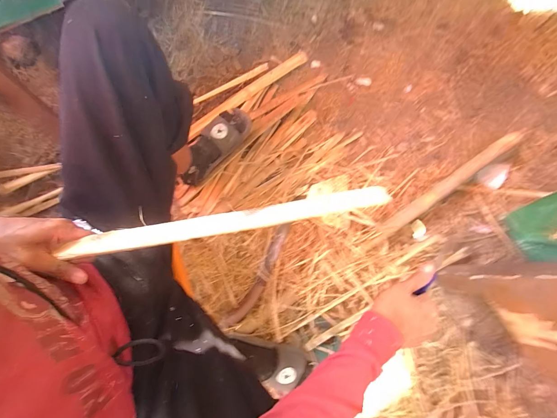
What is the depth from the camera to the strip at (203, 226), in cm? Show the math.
Edge pixels: (56, 252), (390, 195)
True size across the line of sight ≈ 37.4 cm
Apparent size = √((390 - 56)² + (252 - 195)²) = 339 px
Focal length ≈ 260 px
Distance from the camera = focal length · true size / apparent size = 260 · 37.4 / 339 = 28.7 cm
